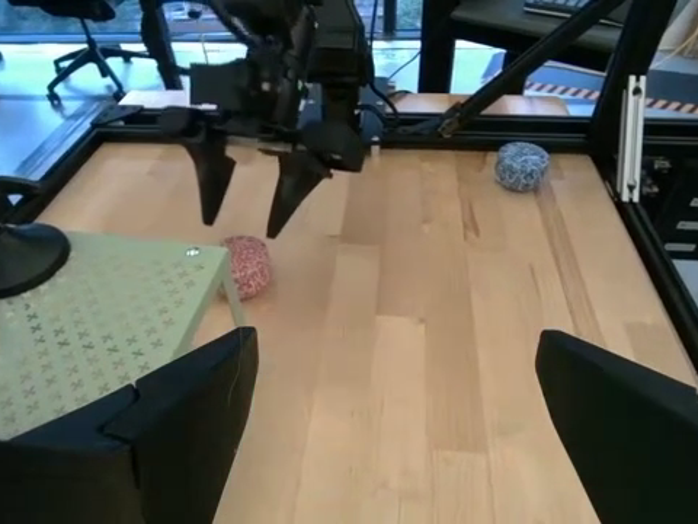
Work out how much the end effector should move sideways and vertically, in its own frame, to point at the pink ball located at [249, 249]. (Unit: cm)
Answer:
11.9 cm left / 9.7 cm down
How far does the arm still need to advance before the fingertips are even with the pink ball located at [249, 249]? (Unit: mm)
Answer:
375 mm
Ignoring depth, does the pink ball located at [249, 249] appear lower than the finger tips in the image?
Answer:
no
